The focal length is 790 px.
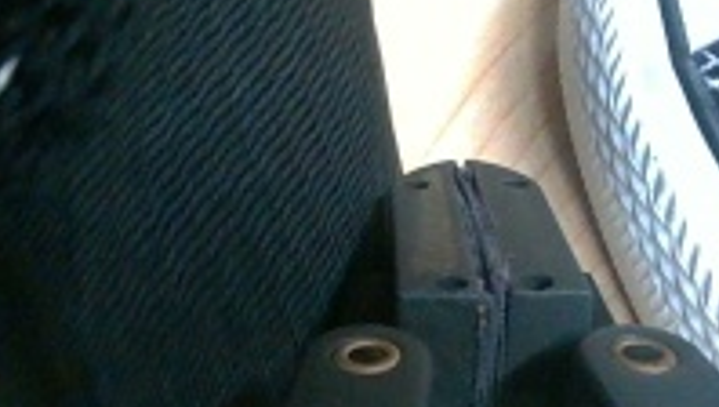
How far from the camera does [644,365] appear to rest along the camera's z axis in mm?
71

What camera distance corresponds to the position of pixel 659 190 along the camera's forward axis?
109mm

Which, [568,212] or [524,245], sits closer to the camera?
[524,245]

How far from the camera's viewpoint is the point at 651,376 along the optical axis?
0.227ft

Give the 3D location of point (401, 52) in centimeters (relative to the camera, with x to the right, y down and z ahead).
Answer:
(0.9, -3.1, 16.2)

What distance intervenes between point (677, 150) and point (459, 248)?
1.59 inches

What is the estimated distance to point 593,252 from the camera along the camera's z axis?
0.135 meters

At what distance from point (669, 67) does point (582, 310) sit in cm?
5.0

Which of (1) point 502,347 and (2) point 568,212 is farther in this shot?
(2) point 568,212

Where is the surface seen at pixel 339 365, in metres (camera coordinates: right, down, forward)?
(-0.002, 0.015, 0.073)

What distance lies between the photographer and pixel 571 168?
150mm

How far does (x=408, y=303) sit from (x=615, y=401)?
0.074ft

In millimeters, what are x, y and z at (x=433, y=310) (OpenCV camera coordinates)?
(8, 11, 79)

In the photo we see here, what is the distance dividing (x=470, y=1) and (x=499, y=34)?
1.0cm

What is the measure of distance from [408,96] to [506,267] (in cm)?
7.9

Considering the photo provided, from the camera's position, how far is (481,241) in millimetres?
90

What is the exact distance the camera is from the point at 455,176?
0.111 m

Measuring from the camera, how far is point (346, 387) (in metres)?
0.069

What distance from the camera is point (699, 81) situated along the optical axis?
110mm
